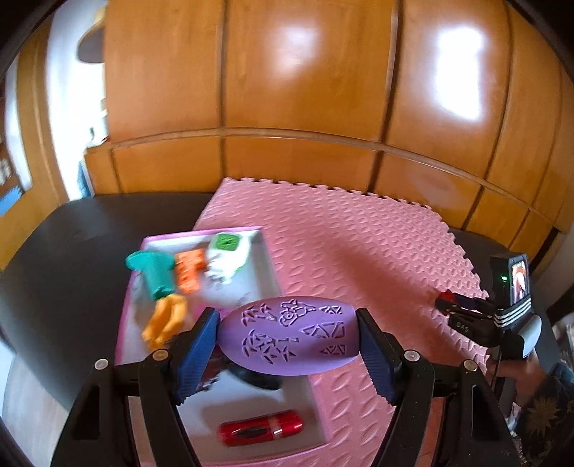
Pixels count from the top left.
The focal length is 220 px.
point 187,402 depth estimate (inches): 6
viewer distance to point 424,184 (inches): 20
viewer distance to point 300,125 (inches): 17
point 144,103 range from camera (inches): 15
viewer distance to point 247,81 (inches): 15
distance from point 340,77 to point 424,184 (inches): 14
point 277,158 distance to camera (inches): 20
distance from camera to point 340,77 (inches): 14
